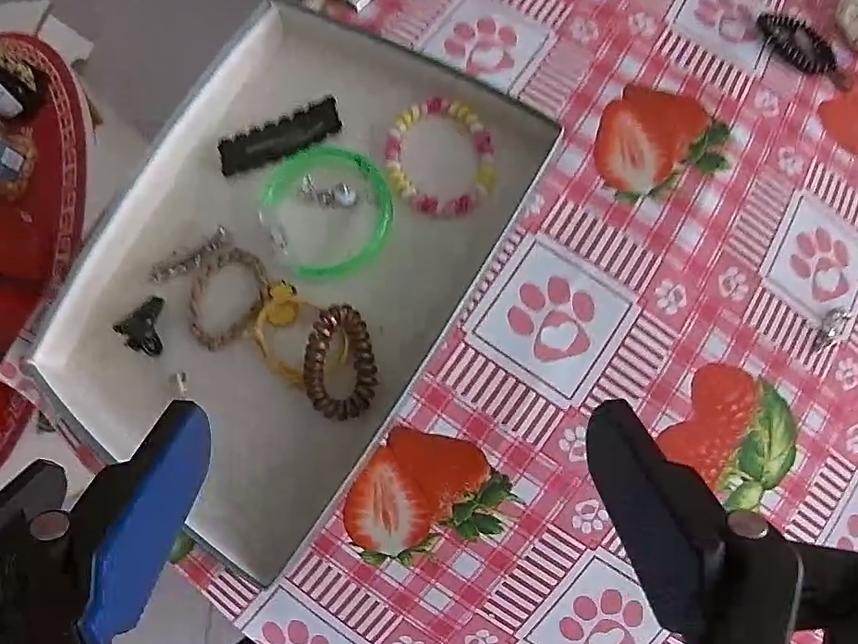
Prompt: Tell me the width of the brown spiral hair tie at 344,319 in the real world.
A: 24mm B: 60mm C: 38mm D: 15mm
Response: C

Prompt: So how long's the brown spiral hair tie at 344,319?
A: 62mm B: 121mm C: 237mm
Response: A

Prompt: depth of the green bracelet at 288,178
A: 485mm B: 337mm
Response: B

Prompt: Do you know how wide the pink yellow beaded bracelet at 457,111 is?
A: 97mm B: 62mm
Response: B

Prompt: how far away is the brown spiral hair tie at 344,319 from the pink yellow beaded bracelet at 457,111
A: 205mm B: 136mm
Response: B

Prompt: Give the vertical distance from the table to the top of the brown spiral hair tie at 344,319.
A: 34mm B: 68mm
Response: A

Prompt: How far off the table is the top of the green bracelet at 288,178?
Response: 18mm

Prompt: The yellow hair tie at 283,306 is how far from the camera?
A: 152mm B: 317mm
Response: B

